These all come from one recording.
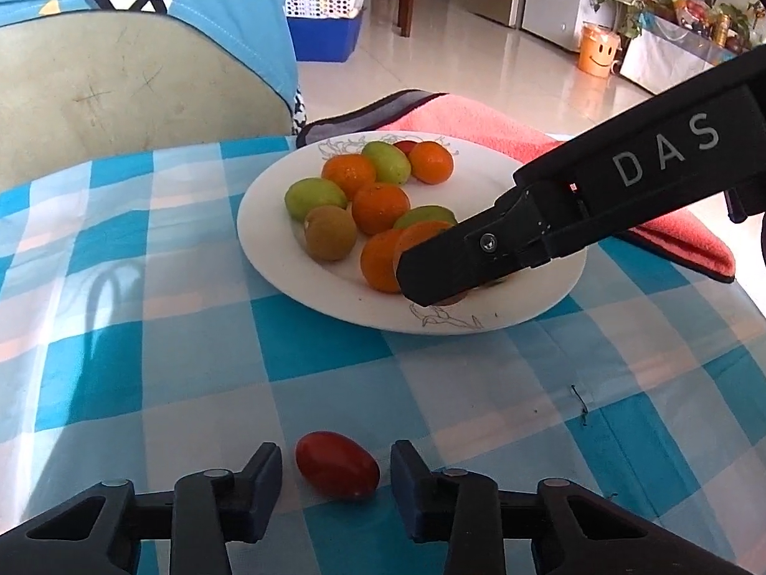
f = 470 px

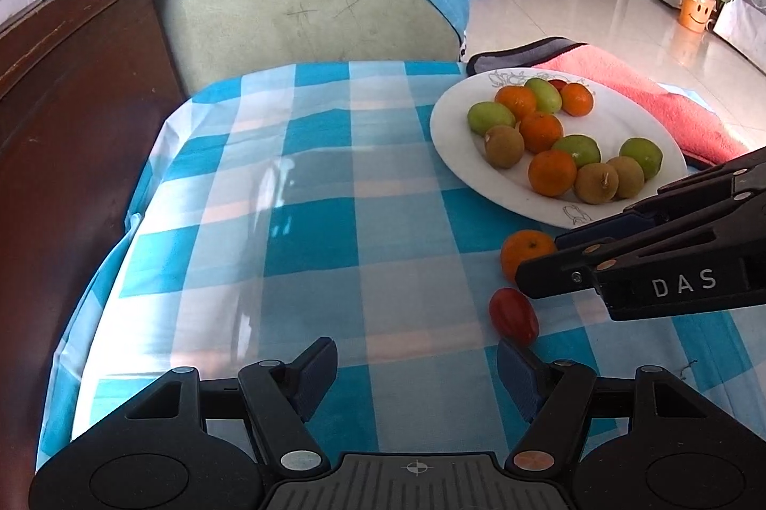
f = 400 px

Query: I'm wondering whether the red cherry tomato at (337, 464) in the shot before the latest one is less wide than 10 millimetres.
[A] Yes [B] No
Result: [B] No
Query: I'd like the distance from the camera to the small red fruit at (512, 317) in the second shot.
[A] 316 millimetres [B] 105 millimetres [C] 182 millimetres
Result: [C] 182 millimetres
